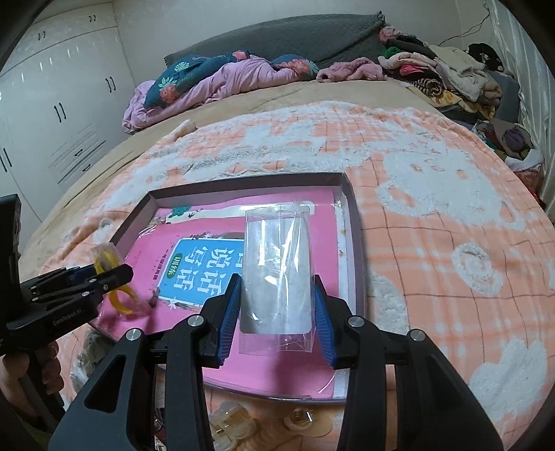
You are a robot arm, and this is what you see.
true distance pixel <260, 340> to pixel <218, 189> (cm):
22.7
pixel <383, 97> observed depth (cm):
63.6
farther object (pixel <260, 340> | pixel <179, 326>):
pixel <260, 340>
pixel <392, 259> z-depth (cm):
17.8
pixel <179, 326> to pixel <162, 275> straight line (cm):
17.9
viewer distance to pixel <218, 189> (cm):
28.7
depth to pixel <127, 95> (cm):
183.6
